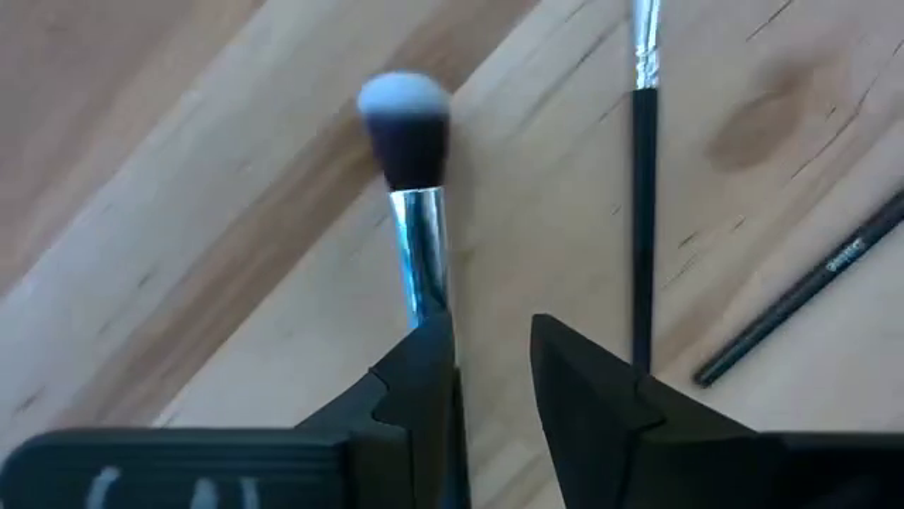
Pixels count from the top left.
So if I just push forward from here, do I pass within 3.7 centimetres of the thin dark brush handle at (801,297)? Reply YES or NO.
NO

